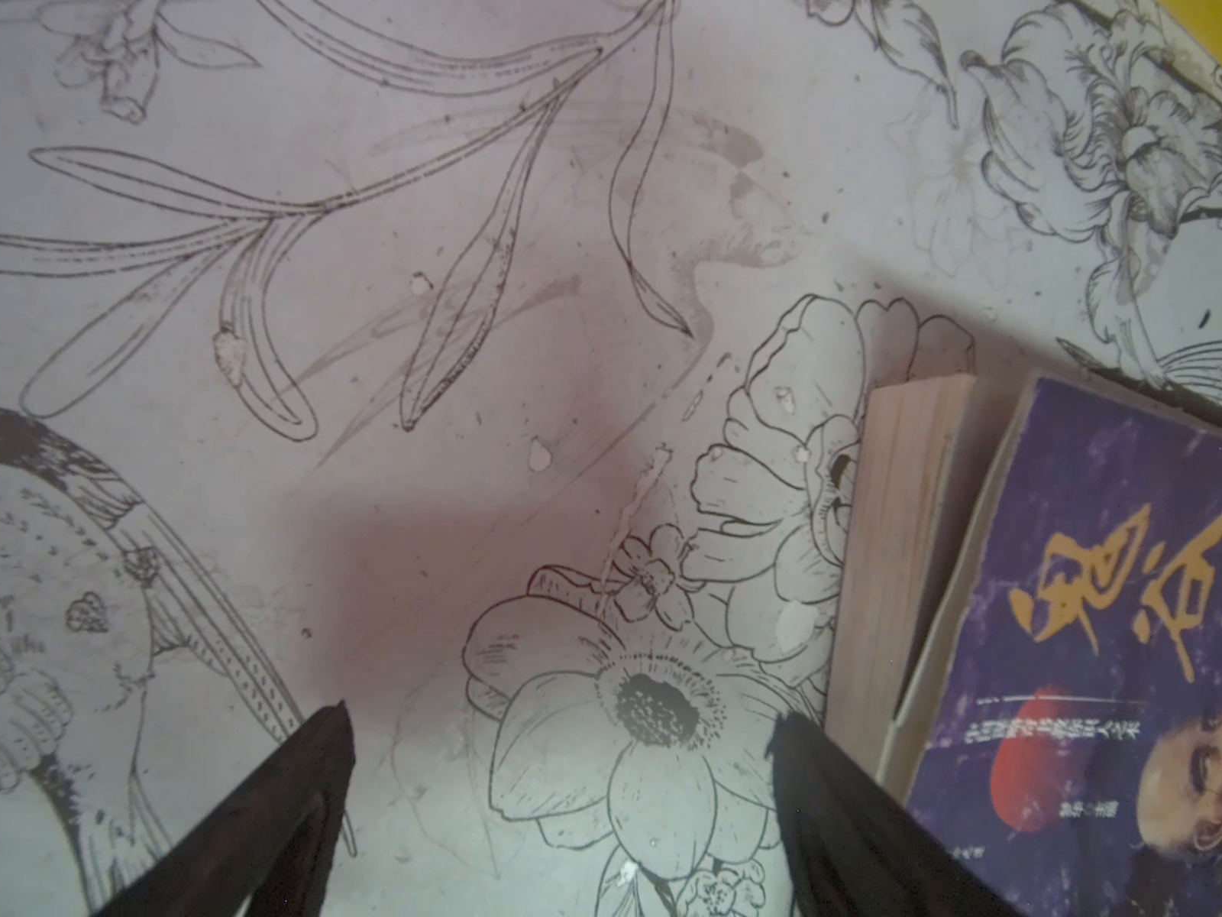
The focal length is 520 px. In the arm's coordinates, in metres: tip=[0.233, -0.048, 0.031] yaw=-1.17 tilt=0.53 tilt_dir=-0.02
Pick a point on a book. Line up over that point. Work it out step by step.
Book: at (932, 422)
Going straight down, the gripper lands at: (528, 682)
Gap right in the picture ~ 0.091 m
Gap up in the picture ~ 0.056 m
Picture right, in the arm's axes = (cos(yaw), sin(yaw)) = (cos(-1.17), sin(-1.17)) = (0.390, -0.921)
Picture up, in the arm's axes = (-sin(yaw), cos(yaw)) = (0.921, 0.390)
Move = gap right * picture right + gap up * picture up = 0.091 * (0.390, -0.921) + 0.056 * (0.921, 0.390) = (0.087, -0.062) m
Target = tip + move = (0.233, -0.048) + (0.087, -0.062) = (0.320, -0.110) m
Length of the move = sqrt(0.087**2 + (-0.062)**2) = 0.107 m
Lined up to begin with (within 0.02 m)? 0.107 >= 0.02, so no
